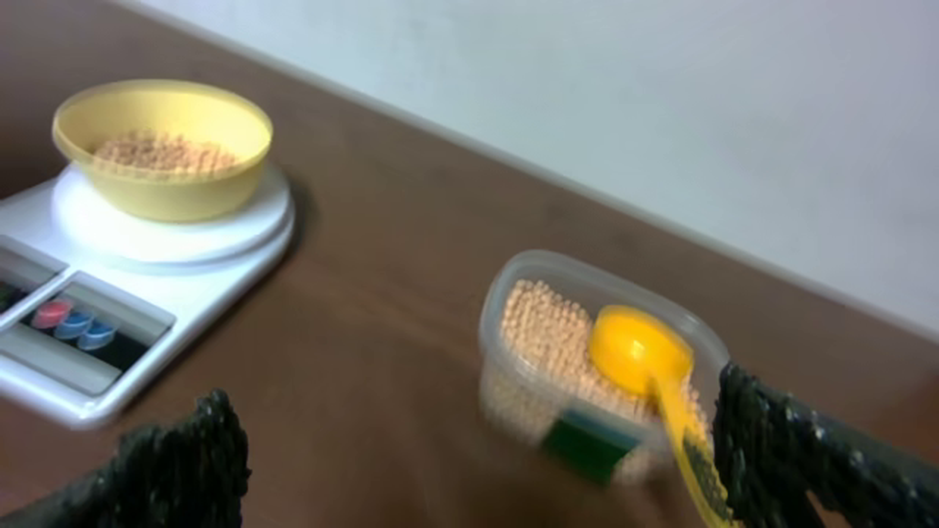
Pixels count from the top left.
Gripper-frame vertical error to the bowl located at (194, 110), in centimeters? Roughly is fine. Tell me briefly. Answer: Move 3 cm up.
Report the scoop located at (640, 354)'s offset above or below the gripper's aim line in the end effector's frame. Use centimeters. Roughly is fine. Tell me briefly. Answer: The gripper should go 11 cm down.
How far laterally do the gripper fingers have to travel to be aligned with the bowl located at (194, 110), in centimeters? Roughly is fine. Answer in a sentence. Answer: The off-center distance of the bowl located at (194, 110) from the gripper centerline is 20 cm left.
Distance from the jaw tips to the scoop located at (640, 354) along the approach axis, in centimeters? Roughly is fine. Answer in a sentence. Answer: Only counting the approach direction, the scoop located at (640, 354) is forward of the fingertip plane by 19 cm.
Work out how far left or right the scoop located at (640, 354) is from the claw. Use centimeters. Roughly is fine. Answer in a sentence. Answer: The off-center distance of the scoop located at (640, 354) from the gripper centerline is 11 cm right.
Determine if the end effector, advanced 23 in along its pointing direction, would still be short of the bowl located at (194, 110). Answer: no
